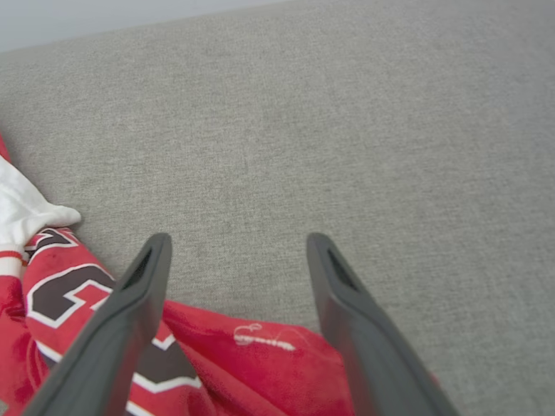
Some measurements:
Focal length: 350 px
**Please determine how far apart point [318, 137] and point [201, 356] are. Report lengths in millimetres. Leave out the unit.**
155

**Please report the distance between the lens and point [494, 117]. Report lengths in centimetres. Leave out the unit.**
24.4

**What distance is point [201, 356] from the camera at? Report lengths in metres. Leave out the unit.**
0.131

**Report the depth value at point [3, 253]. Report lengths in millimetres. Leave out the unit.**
152

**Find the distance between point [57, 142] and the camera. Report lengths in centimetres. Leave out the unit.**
23.8

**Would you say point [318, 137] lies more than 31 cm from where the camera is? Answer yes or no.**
no

